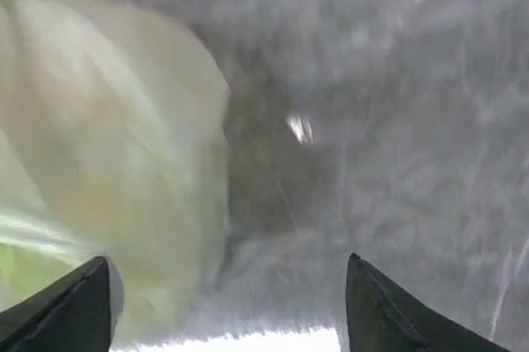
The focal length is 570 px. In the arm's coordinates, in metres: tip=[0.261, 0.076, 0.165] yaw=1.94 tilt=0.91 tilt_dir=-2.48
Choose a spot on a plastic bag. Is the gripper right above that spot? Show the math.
Plastic bag: pixel (15, 70)
Going straight down, the gripper lands at: (345, 231)
Gap right in the image ≈ -0.095 m
Gap up in the image ≈ 0.065 m
Image right, in the arm's axes = (cos(yaw), sin(yaw)) = (cos(1.94), sin(1.94)) = (-0.361, 0.933)
Image up, in the arm's axes = (-sin(yaw), cos(yaw)) = (-0.933, -0.361)
Move = gap right × image right + gap up × image up = -0.095 × (-0.361, 0.933) + 0.065 × (-0.933, -0.361) = (-0.026, -0.112) m
Goal = tip + move = (0.261, 0.076) + (-0.026, -0.112) = (0.235, -0.036) m
Length of the move = √((-0.026)² + (-0.112)²) = 0.115 m
Lined up (within 0.02 m)? 0.115 ≥ 0.02, so no
